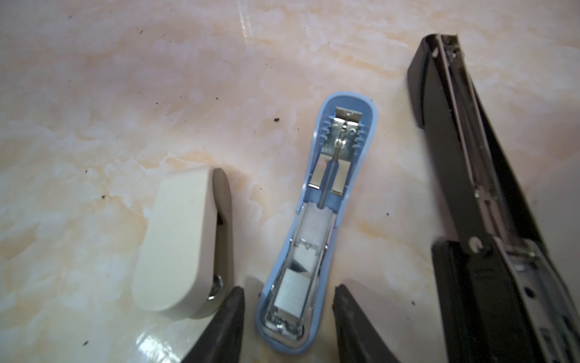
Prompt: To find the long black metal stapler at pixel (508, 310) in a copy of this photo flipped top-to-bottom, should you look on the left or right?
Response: Right

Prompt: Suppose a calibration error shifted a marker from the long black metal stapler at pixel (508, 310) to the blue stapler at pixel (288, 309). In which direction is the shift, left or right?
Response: Left

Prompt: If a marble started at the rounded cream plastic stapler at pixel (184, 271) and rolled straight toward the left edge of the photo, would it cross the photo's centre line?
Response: No

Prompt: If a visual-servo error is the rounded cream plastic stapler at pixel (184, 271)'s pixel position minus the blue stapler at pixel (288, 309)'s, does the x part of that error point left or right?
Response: Left

